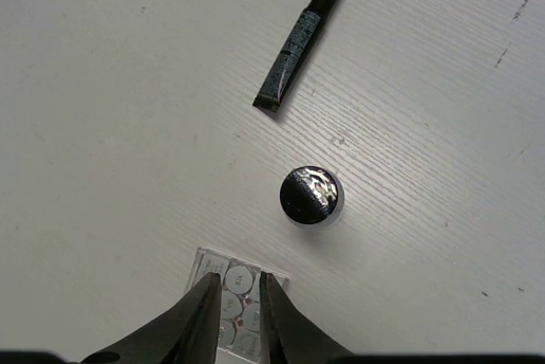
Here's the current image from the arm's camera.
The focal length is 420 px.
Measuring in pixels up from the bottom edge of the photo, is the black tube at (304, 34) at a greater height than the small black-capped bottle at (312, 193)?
yes

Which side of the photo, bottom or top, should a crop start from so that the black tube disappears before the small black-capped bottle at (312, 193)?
top

